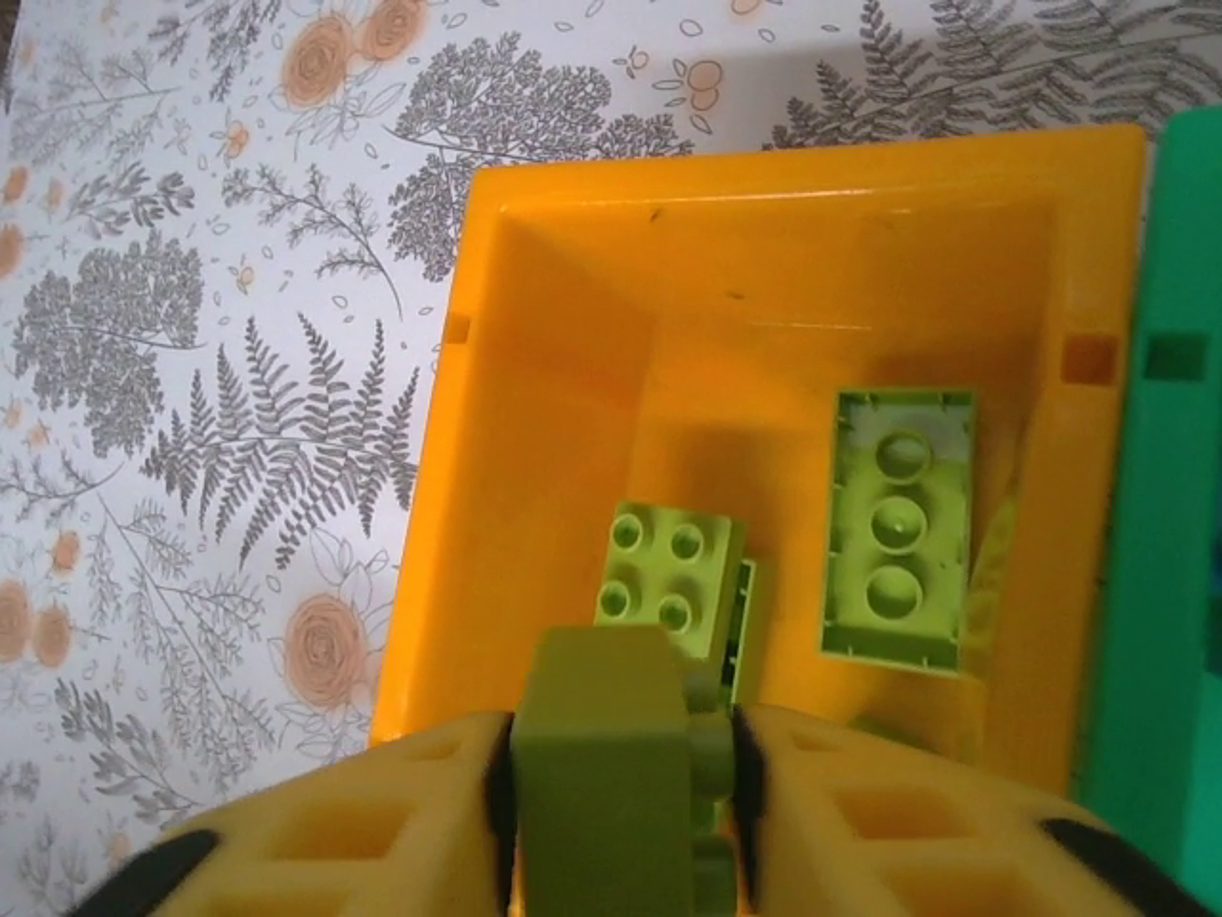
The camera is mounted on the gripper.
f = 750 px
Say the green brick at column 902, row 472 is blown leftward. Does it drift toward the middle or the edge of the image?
the middle
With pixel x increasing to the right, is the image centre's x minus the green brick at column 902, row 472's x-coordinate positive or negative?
negative
